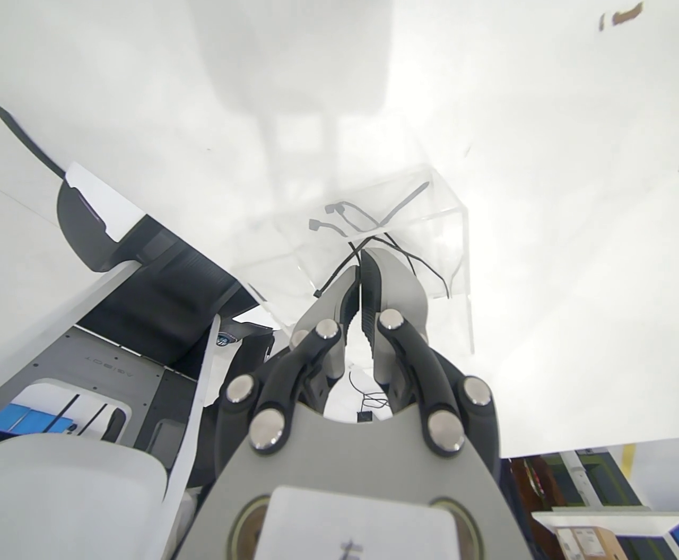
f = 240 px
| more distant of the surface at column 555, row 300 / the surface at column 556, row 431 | the surface at column 556, row 431 |
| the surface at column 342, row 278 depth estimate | 117 millimetres |
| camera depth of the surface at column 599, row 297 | 160 millimetres |
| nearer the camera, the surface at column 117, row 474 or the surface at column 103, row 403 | the surface at column 117, row 474 |
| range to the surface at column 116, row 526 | 193 millimetres |
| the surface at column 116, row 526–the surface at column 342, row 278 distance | 297 millimetres |
